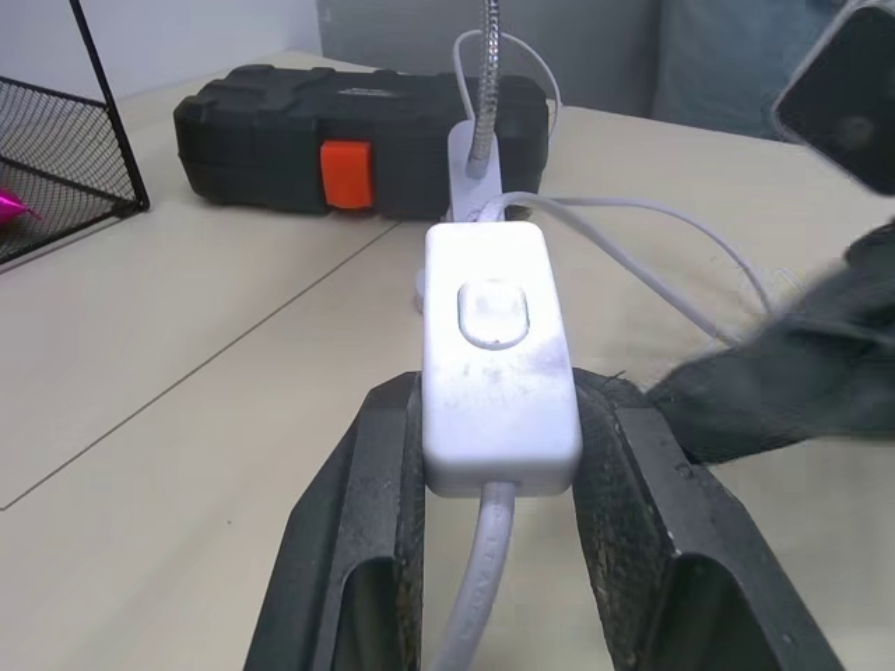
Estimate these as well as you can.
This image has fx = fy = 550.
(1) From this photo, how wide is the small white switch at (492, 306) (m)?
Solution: 0.011
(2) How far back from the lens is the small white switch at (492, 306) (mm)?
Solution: 93
